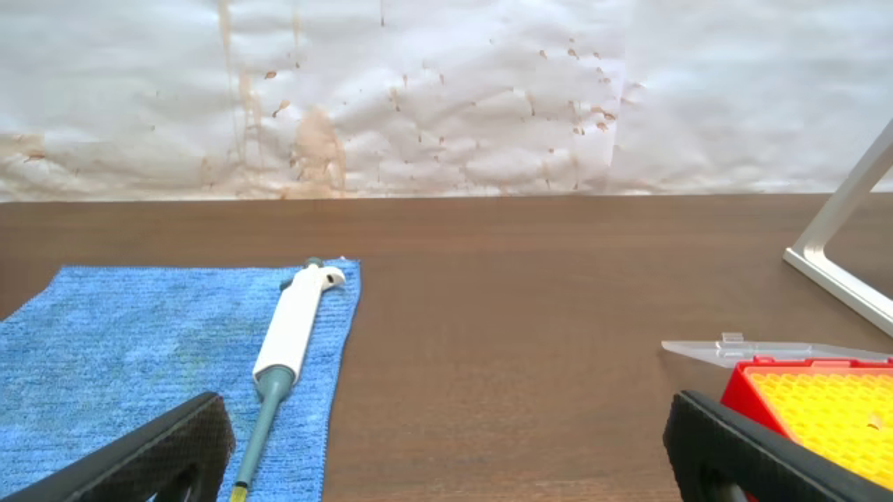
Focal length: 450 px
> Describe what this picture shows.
Between two dark gripper fingers, a brown tabletop holds a white and grey-green pipette lying on a blue cloth at left, a red and yellow box with a clear lid at right, and part of a silver metal stand, with a stained white wall covering behind.
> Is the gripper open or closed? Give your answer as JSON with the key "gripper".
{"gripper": "open"}
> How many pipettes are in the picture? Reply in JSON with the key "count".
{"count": 1}
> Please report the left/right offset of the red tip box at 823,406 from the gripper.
200 millimetres right.
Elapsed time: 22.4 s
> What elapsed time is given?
The elapsed time is 22.4 s.
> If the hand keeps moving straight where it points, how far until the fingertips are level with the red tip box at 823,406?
The red tip box at 823,406: 121 millimetres.
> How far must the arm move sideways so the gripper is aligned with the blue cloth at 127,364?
That's 245 millimetres left.
